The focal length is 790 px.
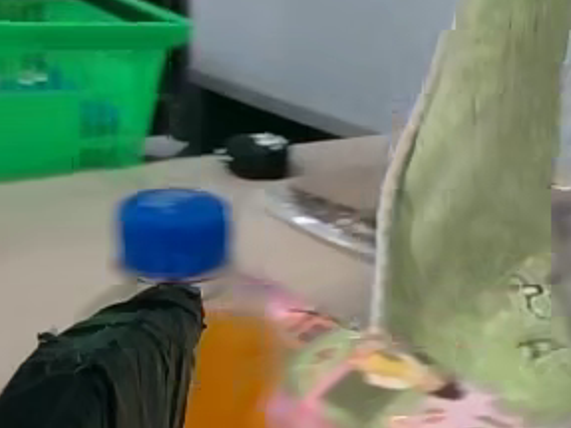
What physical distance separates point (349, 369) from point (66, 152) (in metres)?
0.45

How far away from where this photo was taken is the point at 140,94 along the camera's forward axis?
703 millimetres

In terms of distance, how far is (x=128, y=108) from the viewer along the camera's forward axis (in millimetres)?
703

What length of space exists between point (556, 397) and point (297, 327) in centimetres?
13.9

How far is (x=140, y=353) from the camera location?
0.08m

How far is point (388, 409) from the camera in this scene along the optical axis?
0.947 ft

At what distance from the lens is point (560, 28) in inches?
12.69

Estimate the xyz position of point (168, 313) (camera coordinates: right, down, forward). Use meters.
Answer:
(-0.014, 0.012, 0.098)

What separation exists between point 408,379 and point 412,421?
0.071 feet

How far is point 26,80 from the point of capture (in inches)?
26.08

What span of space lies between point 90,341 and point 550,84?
296 mm

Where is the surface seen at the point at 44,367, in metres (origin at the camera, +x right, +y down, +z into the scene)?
(-0.023, 0.015, 0.077)

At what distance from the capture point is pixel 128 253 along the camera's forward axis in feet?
0.69

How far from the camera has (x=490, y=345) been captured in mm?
376

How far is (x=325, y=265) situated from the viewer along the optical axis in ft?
1.73

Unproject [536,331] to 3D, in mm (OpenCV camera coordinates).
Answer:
(126, 59, 374)
